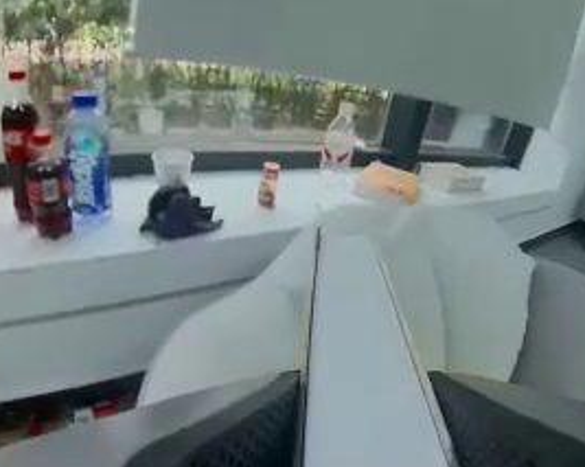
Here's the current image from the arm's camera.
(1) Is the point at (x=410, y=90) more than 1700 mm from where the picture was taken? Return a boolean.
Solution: False
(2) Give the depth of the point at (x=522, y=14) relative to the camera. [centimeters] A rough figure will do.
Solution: 84
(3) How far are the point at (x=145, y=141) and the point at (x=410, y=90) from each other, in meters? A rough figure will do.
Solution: 0.70
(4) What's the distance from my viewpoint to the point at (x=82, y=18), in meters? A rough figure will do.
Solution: 0.58
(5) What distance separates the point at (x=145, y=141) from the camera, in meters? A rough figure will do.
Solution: 0.76
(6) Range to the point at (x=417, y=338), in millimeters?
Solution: 420
